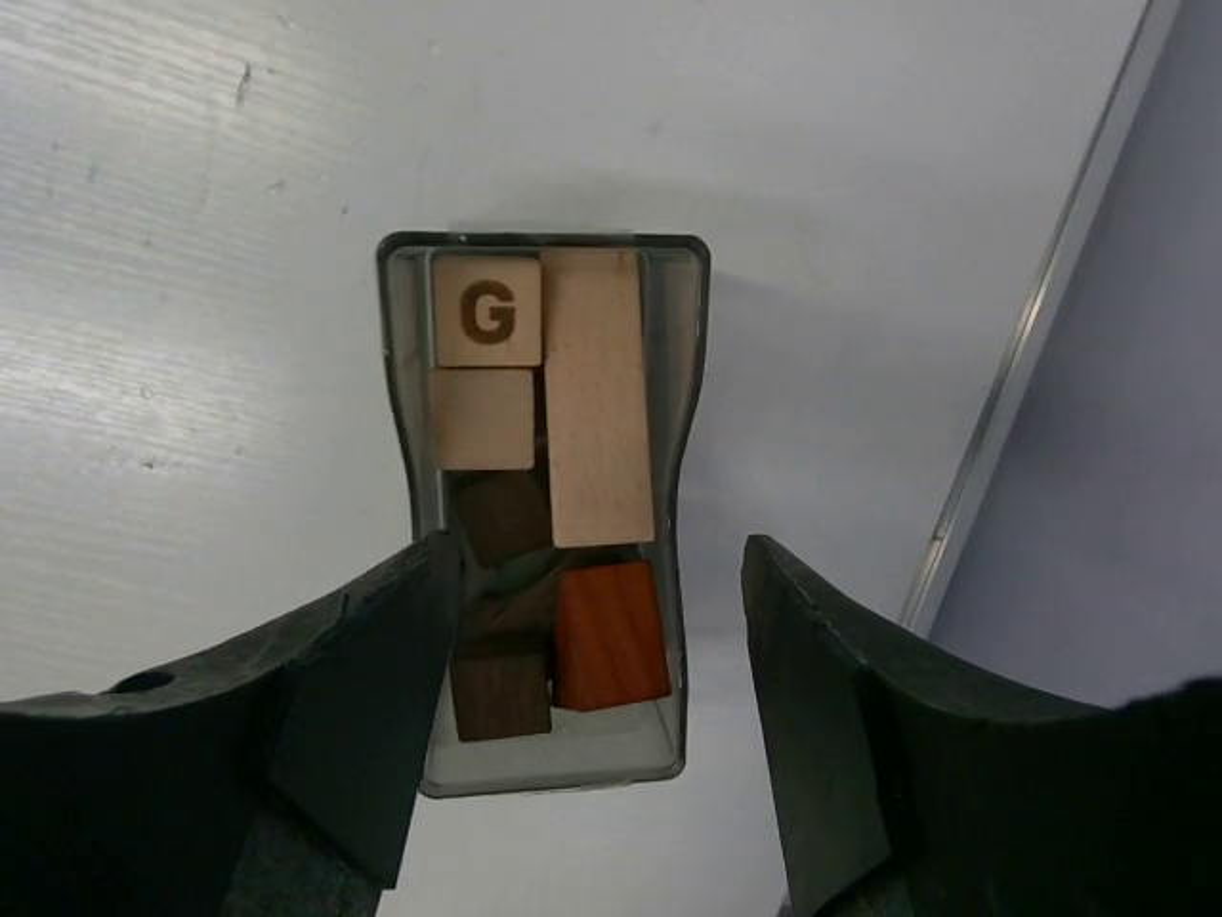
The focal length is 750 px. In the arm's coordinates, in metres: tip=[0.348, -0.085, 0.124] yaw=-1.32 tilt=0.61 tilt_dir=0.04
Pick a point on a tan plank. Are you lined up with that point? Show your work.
Tan plank: at (592, 287)
Where the gripper would land if lowered straight down: (574, 449)
Error right in the picture: about 0.006 m
Error up in the picture: about 0.045 m
Picture right, in the arm's axes = (cos(yaw), sin(yaw)) = (cos(-1.32), sin(-1.32)) = (0.248, -0.969)
Picture up, in the arm's axes = (-sin(yaw), cos(yaw)) = (0.969, 0.248)
Move = error right * picture right + error up * picture up = 0.006 * (0.248, -0.969) + 0.045 * (0.969, 0.248) = (0.045, 0.005) m
Target = tip + move = (0.348, -0.085) + (0.045, 0.005) = (0.393, -0.080) m
Distance to move = sqrt(0.045^2 + 0.005^2) = 0.045 m
Lined up (within 0.02 m)? 0.045 >= 0.02, so no
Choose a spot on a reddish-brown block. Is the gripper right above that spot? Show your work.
Reddish-brown block: at (608, 621)
Where the gripper would land if lowered straight down: (574, 449)
Error right in the picture: about 0.007 m
Error up in the picture: about -0.051 m
Picture right, in the arm's axes = (cos(yaw), sin(yaw)) = (cos(-1.32), sin(-1.32)) = (0.248, -0.969)
Picture up, in the arm's axes = (-sin(yaw), cos(yaw)) = (0.969, 0.248)
Move = error right * picture right + error up * picture up = 0.007 * (0.248, -0.969) + (-0.051) * (0.969, 0.248) = (-0.048, -0.019) m
Target = tip + move = (0.348, -0.085) + (-0.048, -0.019) = (0.300, -0.104) m
Distance to move = sqrt((-0.048)^2 + (-0.019)^2) = 0.052 m
Lined up (within 0.02 m)? 0.052 >= 0.02, so no
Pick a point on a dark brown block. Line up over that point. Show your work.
Dark brown block: at (499, 673)
Where the gripper would land if lowered straight down: (574, 449)
Error right in the picture: about -0.026 m
Error up in the picture: about -0.068 m
Picture right, in the arm's axes = (cos(yaw), sin(yaw)) = (cos(-1.32), sin(-1.32)) = (0.248, -0.969)
Picture up, in the arm's axes = (-sin(yaw), cos(yaw)) = (0.969, 0.248)
Move = error right * picture right + error up * picture up = -0.026 * (0.248, -0.969) + (-0.068) * (0.969, 0.248) = (-0.072, 0.008) m
Target = tip + move = (0.348, -0.085) + (-0.072, 0.008) = (0.276, -0.077) m
Distance to move = sqrt((-0.072)^2 + 0.008^2) = 0.072 m
Lined up before the move (within 0.02 m)? 0.072 >= 0.02, so no
